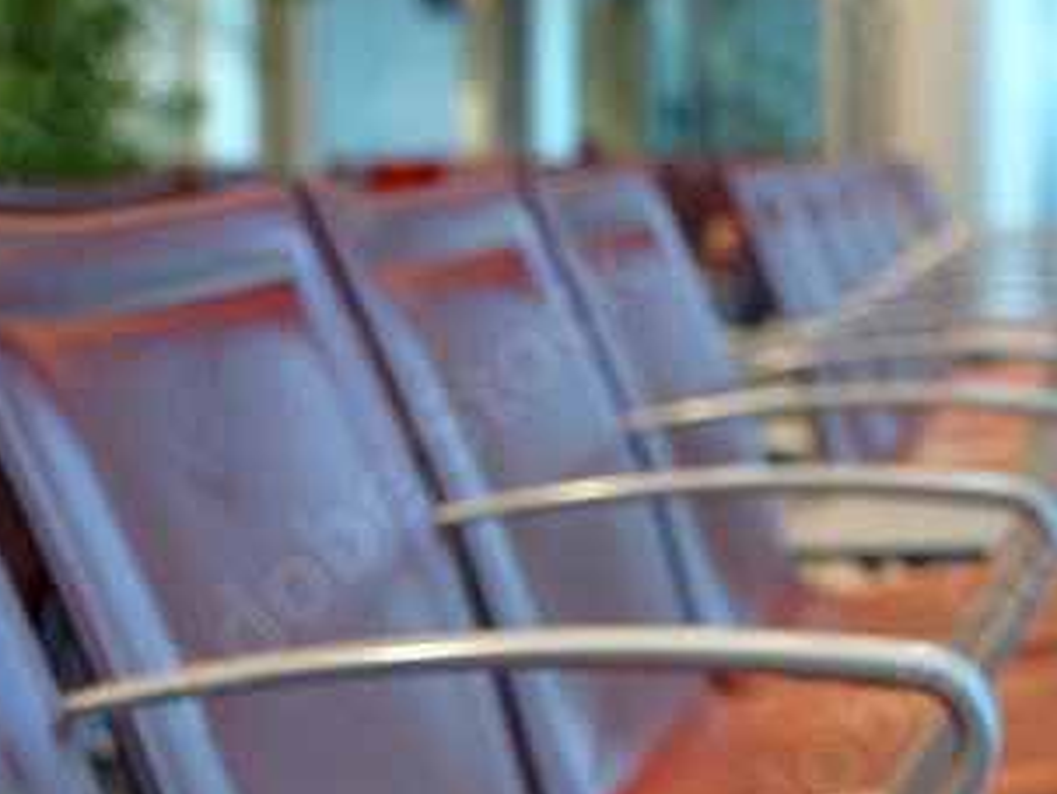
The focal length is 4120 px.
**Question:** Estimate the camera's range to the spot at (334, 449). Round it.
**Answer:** approx. 2.0m

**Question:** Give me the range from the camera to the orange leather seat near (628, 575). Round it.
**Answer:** approx. 2.6m

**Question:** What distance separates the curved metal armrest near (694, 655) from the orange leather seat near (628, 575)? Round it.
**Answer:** approx. 0.8m

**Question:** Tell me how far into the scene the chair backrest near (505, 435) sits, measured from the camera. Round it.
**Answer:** approx. 2.4m

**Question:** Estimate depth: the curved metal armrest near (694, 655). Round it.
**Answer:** approx. 1.8m

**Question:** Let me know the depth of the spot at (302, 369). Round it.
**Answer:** approx. 2.0m

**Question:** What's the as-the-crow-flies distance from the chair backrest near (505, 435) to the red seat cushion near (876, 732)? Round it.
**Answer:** approx. 0.3m

